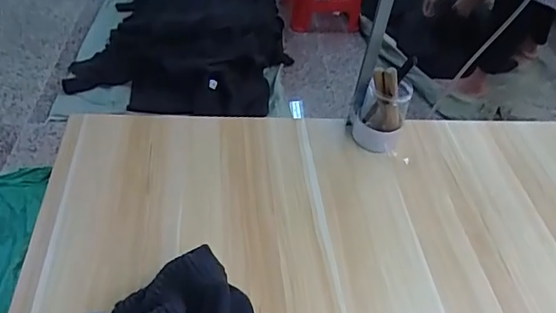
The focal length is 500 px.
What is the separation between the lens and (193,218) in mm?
807

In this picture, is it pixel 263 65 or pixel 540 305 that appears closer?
pixel 540 305

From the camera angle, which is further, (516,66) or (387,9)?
(516,66)

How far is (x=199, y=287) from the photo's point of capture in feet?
1.830

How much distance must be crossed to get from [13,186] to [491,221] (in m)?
1.438

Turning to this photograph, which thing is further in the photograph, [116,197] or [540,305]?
[116,197]

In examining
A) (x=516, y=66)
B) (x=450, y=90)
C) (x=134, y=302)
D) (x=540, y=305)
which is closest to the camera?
(x=134, y=302)

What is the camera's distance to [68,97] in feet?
6.202

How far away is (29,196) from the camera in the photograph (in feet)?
5.075

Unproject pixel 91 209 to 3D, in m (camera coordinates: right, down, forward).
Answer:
(-0.285, 0.081, 0.761)

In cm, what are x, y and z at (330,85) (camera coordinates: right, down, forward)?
(24.3, -32.5, 229.1)

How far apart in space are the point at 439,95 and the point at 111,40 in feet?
4.817

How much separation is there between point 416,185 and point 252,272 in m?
0.297

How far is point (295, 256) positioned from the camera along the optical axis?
69.0 centimetres

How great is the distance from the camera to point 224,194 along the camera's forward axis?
0.830 metres

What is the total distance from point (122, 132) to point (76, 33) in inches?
64.98

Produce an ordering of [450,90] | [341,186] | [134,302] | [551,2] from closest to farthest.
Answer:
1. [134,302]
2. [341,186]
3. [551,2]
4. [450,90]

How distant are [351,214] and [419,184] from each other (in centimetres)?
13.4

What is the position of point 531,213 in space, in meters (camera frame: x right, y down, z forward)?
(0.386, 0.087, 0.756)

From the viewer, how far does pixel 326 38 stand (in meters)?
2.800

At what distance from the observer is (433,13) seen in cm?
254.1

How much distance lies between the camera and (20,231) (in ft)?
4.786

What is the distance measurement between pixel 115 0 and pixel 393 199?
2129 mm
